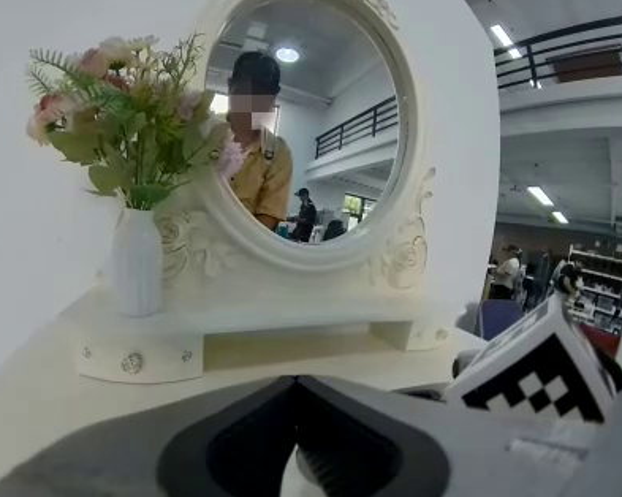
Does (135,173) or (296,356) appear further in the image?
(296,356)

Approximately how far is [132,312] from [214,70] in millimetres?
400

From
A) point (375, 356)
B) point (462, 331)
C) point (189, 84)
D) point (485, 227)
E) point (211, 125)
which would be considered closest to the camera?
point (189, 84)

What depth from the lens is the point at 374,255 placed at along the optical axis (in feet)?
1.675

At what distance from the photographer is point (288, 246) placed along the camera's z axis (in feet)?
1.345

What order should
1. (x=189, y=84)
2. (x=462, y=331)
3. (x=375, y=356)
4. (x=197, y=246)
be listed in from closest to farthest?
(x=189, y=84)
(x=197, y=246)
(x=375, y=356)
(x=462, y=331)

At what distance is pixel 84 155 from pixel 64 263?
0.698ft

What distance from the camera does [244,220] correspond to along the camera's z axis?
366 mm

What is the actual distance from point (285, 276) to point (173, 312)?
207 millimetres

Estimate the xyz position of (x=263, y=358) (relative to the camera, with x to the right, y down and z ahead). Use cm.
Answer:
(-7.5, 18.0, 36.2)

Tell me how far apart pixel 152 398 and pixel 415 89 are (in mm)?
750

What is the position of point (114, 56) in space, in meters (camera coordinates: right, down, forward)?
(-0.183, -0.189, 0.147)

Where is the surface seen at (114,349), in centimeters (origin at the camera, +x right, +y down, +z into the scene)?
(-22.3, 11.7, 20.9)

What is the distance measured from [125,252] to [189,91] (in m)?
0.194

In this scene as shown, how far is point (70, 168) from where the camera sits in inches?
9.29

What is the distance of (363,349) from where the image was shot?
0.450 metres

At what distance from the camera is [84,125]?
0.151m

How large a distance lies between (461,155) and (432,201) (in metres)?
0.216

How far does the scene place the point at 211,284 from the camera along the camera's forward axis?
1.203 ft

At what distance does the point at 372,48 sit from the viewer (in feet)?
1.552

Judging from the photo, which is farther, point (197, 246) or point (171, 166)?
point (197, 246)

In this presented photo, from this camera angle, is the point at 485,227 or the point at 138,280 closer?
the point at 138,280

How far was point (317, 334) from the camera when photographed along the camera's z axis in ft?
1.560
